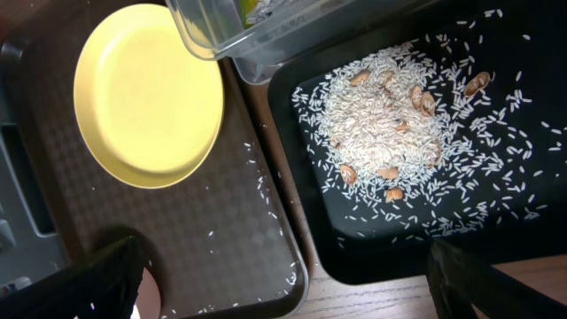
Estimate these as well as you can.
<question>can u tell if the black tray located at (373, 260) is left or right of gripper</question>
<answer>Should be right.</answer>
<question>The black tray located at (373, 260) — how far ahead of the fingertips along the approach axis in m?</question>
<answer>It's 0.125 m.</answer>
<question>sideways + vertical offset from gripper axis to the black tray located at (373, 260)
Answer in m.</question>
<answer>It's 0.082 m to the right and 0.119 m down.</answer>
